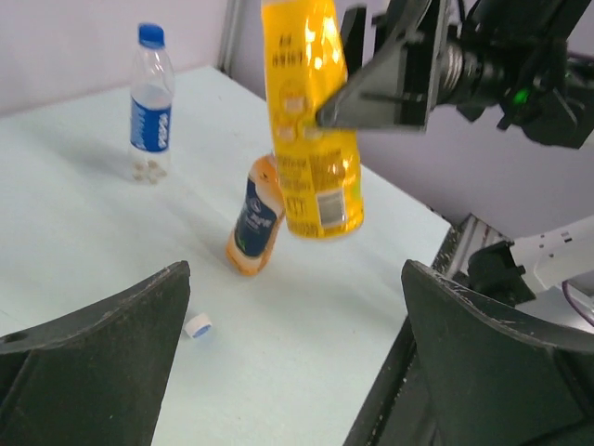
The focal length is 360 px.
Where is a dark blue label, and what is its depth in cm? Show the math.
Position in the image: (149, 124)
Opposite edges: (131, 124), (168, 127)
Span in the image = √((168 − 131)² + (127 − 124)²) = 37 px
True span ≈ 5.3 cm
Distance = focal length × true span ÷ span in the image = 360 × 5.3 ÷ 37 = 51.6 cm
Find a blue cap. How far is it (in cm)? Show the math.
Position in the image: (151, 34)
Opposite edges: (138, 36), (163, 36)
Span in the image = 163 − 138 = 25 px
True span ≈ 2.9 cm
Distance = focal length × true span ÷ span in the image = 360 × 2.9 ÷ 25 = 41.8 cm
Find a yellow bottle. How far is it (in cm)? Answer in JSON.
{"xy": [318, 162], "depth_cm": 25.9}
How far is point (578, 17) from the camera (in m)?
0.28
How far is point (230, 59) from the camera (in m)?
0.94
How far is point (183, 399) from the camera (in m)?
0.39
